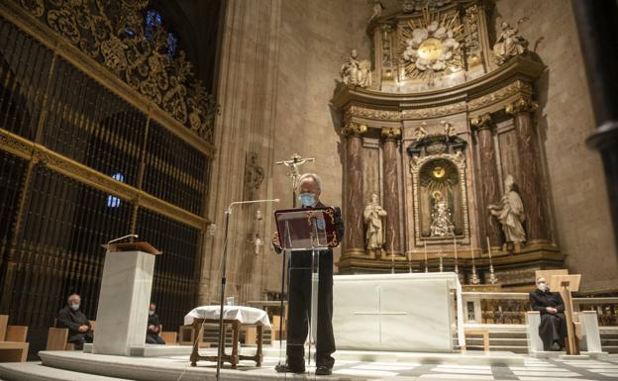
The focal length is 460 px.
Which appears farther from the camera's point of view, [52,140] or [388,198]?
[388,198]

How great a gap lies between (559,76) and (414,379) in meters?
12.0

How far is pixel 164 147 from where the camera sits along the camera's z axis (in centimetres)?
1039

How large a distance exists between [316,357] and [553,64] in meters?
12.5

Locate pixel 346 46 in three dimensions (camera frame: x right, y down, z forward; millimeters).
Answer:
(1347, -5243, 16781)

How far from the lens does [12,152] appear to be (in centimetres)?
675

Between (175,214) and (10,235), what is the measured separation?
12.7 feet

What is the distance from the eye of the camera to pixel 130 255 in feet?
18.1

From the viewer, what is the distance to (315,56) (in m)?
16.0

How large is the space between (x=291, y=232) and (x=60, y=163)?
222 inches

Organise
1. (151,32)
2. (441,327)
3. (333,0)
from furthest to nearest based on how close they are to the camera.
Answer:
(333,0)
(151,32)
(441,327)

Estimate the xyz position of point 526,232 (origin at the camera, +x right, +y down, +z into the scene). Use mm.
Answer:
(5625, 1076, 11977)

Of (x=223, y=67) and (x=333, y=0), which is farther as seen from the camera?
(x=333, y=0)

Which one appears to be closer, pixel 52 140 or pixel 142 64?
pixel 52 140

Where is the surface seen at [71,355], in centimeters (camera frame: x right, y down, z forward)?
(-244, 170, 477)

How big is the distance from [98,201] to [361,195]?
7894 mm

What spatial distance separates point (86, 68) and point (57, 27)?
31.7 inches

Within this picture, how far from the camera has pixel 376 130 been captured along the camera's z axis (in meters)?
15.1

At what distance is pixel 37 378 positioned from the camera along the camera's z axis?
4027mm

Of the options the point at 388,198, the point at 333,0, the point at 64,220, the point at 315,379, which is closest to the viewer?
the point at 315,379

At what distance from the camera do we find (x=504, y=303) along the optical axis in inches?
406

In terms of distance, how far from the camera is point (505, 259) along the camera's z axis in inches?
477

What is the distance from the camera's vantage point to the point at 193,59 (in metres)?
16.8
